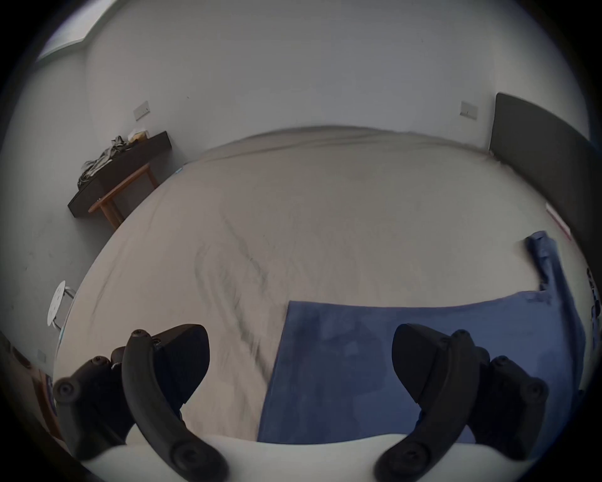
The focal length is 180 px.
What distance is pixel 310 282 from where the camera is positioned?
0.685ft

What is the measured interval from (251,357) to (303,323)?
2.56 inches

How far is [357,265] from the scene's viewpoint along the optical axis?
8.57 inches

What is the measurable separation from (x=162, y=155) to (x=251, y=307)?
1.33 m

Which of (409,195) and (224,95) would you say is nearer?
(409,195)

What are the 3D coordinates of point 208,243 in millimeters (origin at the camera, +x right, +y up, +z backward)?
(-163, -2, -284)

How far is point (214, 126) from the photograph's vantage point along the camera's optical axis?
0.86 metres

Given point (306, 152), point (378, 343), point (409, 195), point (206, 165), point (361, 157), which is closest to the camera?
point (378, 343)

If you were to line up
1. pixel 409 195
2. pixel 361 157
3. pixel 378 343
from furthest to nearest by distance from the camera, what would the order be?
pixel 361 157, pixel 409 195, pixel 378 343

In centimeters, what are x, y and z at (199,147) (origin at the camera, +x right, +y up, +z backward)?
(-67.0, 62.5, -94.5)

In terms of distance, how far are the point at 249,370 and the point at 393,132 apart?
1.11 meters

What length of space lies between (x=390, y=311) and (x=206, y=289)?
0.23 metres

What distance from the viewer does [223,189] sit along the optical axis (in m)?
0.44

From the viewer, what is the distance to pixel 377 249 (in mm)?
232

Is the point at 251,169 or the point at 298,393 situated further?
the point at 251,169

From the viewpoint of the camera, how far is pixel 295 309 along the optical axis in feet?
0.60

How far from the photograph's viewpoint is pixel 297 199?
34.4 cm

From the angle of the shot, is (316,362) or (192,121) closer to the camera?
(316,362)

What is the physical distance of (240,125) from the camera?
2.832ft

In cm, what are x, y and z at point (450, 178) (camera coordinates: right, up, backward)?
(42.3, 17.9, -37.0)

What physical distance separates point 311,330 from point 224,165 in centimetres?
65.0

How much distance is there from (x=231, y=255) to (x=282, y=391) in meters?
0.20

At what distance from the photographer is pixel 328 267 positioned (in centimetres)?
22.1
